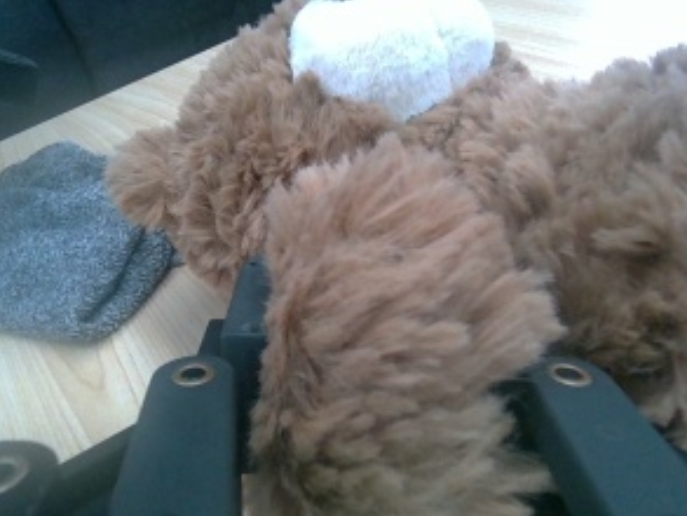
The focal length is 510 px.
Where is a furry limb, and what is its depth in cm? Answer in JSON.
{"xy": [385, 369], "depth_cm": 7.1}
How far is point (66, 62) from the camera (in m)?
1.002
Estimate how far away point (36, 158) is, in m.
0.311
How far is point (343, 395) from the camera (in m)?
0.072
